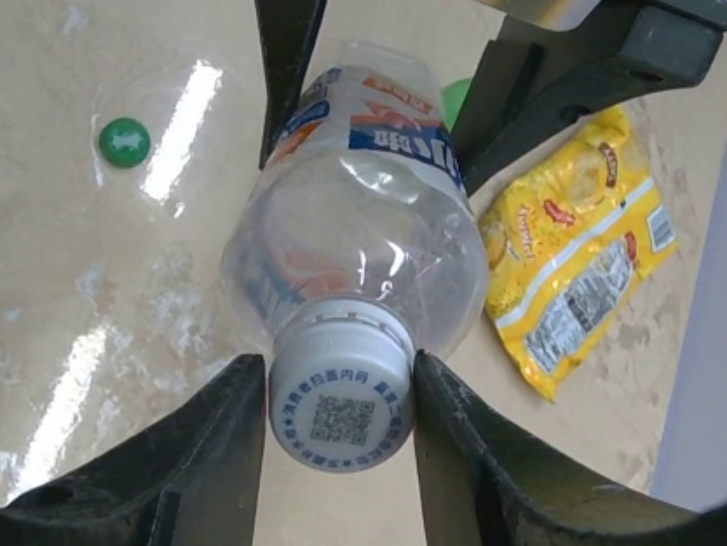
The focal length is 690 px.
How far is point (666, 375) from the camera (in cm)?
69.2
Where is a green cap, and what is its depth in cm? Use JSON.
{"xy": [126, 140], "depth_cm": 42.2}
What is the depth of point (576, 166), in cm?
59.2
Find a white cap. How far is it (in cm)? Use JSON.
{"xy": [339, 405], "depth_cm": 13.4}
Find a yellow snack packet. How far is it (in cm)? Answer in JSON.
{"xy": [579, 231], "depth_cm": 60.1}
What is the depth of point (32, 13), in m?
0.41
